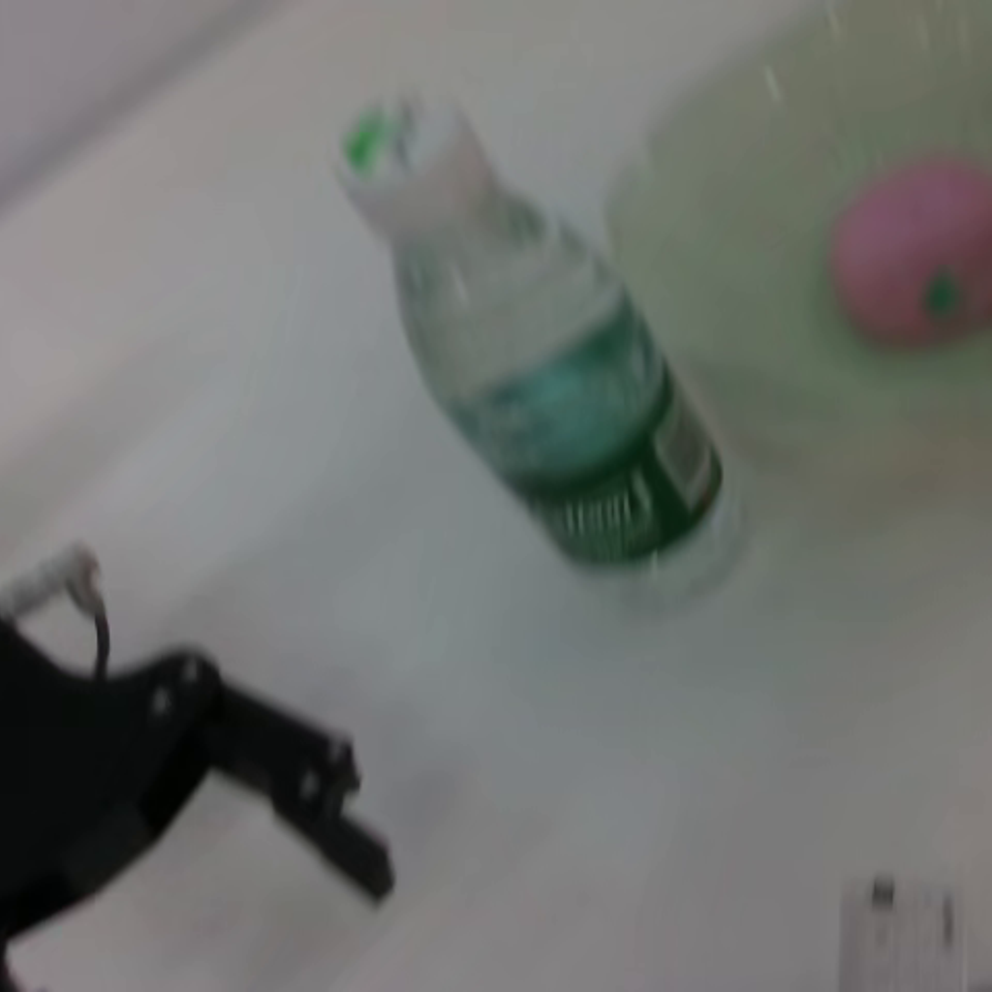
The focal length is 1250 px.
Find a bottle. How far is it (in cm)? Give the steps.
Location: (530, 339)
Opposite edges: (448, 413), (622, 287)
Apparent size = sqrt((622 - 448)**2 + (413 - 287)**2) = 215 px
True size ~ 5.3 cm
Depth = focal length * true size / apparent size = 1250 * 5.3 / 215 = 30.8 cm
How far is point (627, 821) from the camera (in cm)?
34.4
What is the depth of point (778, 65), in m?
0.43
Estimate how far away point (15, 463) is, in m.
0.52
